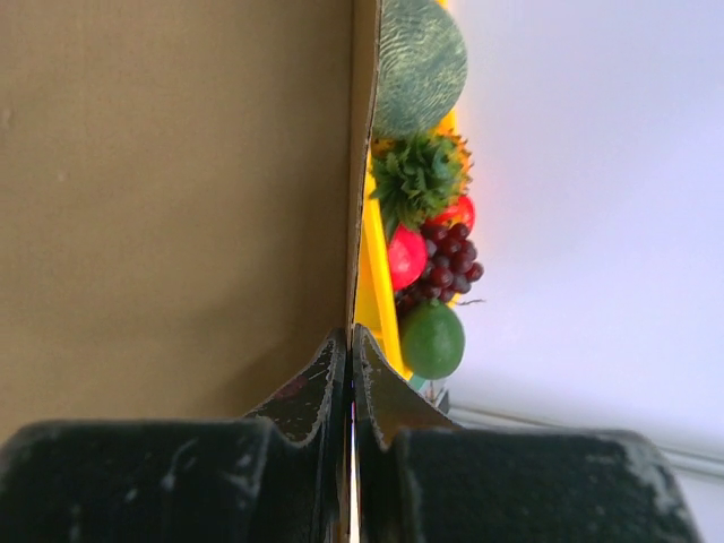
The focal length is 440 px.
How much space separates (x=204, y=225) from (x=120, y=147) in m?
0.042

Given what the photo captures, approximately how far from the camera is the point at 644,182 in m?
0.498

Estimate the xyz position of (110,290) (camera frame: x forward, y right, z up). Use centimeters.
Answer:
(16.5, -9.5, -0.6)

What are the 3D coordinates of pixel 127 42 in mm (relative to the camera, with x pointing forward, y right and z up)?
(161, -86, 85)

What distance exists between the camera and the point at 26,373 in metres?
0.165

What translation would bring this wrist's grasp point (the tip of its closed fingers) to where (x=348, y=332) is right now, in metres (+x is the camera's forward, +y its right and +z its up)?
(-0.012, 0.000, 0.003)

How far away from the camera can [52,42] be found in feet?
0.521

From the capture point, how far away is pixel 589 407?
0.690 m

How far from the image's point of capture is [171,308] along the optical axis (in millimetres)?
168

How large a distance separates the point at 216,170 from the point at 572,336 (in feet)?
1.993

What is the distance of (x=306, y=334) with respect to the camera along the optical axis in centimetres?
17.2

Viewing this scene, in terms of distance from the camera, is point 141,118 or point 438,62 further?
point 438,62

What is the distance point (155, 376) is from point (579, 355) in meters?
0.630

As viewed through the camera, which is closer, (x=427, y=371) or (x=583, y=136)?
(x=427, y=371)

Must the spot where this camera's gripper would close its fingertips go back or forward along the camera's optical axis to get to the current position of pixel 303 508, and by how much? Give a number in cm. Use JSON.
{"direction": "back", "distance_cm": 9.9}

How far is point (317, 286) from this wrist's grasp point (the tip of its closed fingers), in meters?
0.030

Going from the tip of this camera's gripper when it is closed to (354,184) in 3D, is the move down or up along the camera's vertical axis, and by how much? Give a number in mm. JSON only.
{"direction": "up", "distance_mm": 51}

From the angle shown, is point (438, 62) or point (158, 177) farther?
point (438, 62)

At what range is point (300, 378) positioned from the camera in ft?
0.324

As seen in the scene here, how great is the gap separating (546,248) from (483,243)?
8.4 cm

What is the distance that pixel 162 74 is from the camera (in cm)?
16.2

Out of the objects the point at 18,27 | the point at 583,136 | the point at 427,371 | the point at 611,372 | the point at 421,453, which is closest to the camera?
the point at 421,453

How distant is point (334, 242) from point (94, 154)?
94mm

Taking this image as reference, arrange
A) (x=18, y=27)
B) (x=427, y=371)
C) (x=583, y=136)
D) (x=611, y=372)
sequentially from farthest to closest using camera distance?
(x=611, y=372) > (x=583, y=136) > (x=427, y=371) > (x=18, y=27)

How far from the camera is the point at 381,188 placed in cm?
38.1

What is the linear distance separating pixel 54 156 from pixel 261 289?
0.294 feet

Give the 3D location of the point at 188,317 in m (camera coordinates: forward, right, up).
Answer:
(0.169, -0.066, -0.016)
